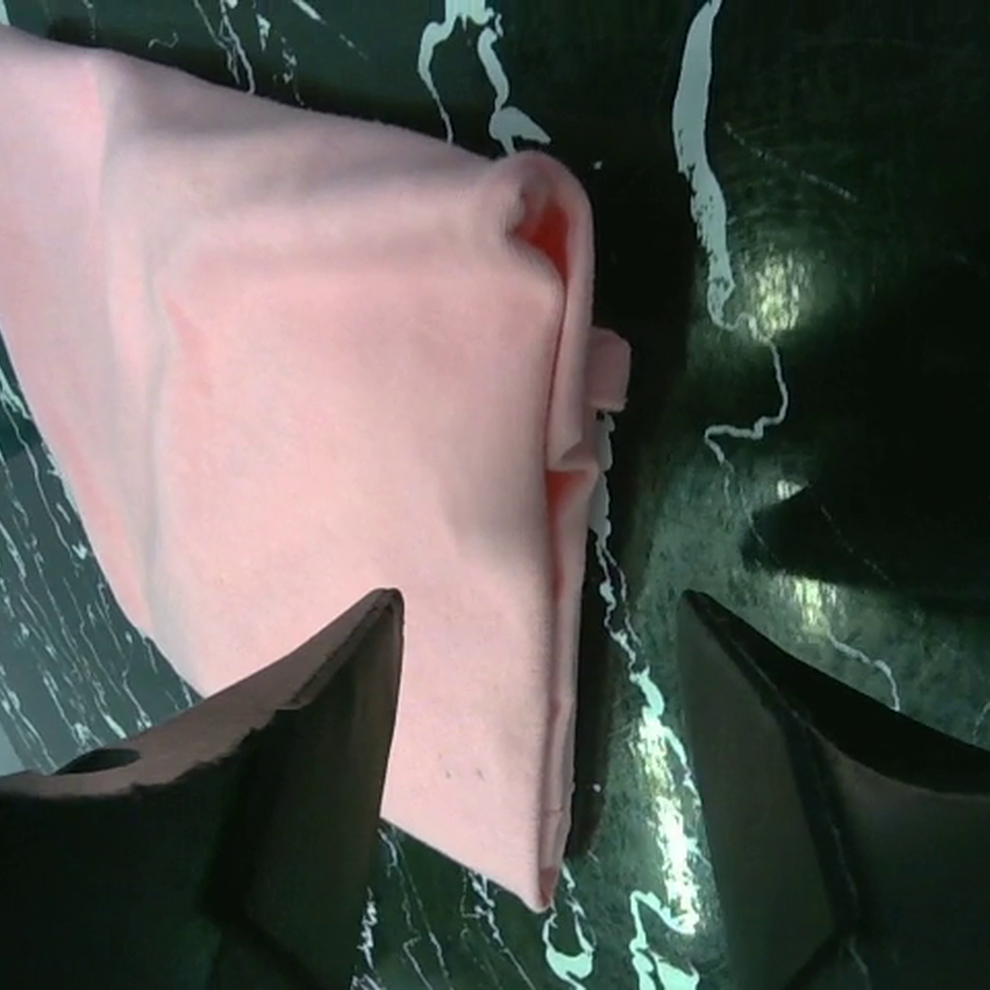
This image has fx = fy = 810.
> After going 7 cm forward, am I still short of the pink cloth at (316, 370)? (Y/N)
N.
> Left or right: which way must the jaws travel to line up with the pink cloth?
Going by the photo, left.
